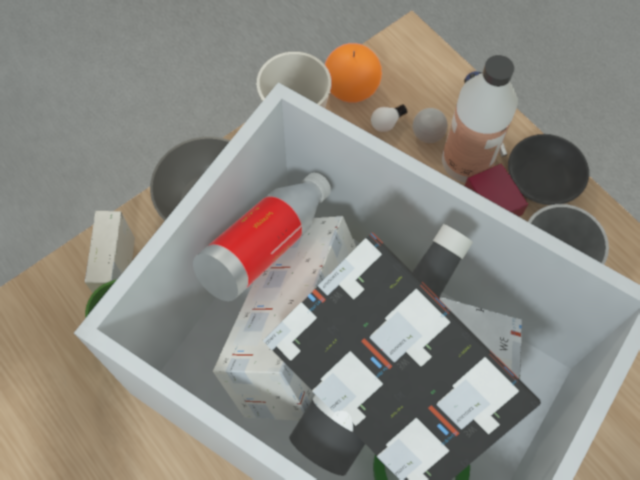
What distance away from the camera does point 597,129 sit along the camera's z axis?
1749mm

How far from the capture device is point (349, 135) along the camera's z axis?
2.454 ft

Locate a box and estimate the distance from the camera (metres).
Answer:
(108,249), 0.860 metres

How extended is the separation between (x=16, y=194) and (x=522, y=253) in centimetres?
125.8

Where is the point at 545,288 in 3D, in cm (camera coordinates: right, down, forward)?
(21.5, 4.6, 76.4)

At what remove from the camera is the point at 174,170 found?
959mm

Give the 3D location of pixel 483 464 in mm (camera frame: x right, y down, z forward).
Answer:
(171, 235, 839)

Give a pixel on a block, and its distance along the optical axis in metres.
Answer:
[498, 189], 0.938 metres

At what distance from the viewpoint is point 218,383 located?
0.873 metres

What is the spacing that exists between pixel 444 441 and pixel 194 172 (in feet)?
1.543

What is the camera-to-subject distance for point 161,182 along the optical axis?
944mm

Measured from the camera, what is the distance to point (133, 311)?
722mm

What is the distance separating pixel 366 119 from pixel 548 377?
1.255ft

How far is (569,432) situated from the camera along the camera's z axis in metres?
0.670

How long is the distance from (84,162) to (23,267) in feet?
0.850

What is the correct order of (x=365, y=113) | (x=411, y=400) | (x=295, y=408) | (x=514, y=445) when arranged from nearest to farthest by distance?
(x=411, y=400) < (x=295, y=408) < (x=514, y=445) < (x=365, y=113)

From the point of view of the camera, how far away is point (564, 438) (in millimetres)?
676

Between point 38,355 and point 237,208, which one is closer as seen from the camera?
point 237,208

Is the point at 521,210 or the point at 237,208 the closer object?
the point at 237,208
